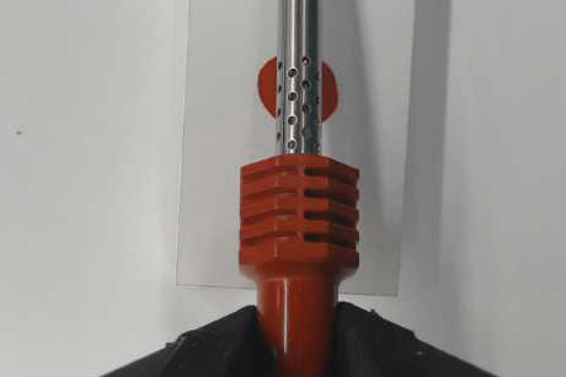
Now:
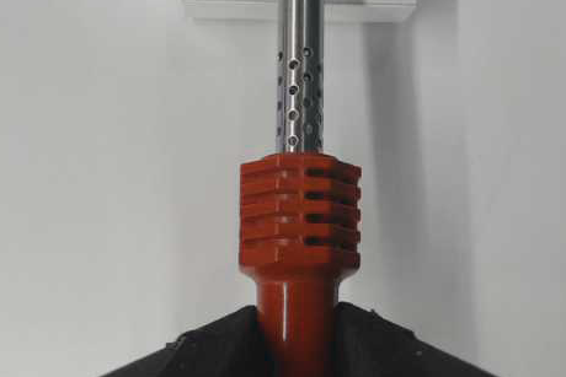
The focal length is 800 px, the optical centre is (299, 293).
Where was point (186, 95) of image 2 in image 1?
hidden
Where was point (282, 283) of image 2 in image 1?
moved
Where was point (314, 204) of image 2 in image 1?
moved
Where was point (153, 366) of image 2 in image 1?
on the gripper
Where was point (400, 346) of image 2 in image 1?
on the gripper
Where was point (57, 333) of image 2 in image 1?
out of view
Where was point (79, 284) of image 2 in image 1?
out of view
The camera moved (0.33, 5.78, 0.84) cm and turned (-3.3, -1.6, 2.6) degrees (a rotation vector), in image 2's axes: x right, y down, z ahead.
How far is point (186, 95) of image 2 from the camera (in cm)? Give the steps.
In image 1: hidden, so can't triangulate
Estimated depth ≈ 20.3 cm
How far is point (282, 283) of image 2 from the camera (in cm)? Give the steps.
In image 1: it moved, so can't triangulate
Estimated depth ≈ 15.3 cm
